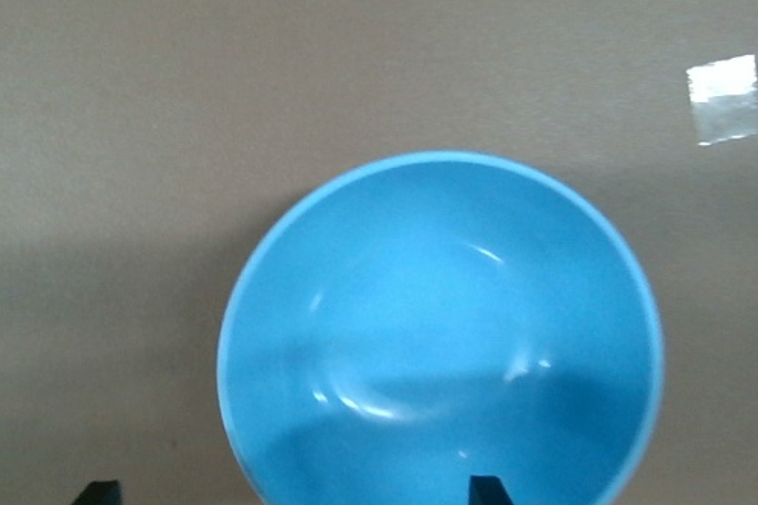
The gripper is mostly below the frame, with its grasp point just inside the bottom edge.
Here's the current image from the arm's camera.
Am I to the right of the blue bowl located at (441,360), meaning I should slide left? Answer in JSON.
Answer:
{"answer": false}
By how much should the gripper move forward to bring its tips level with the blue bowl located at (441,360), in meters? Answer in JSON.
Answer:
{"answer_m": 0.073}
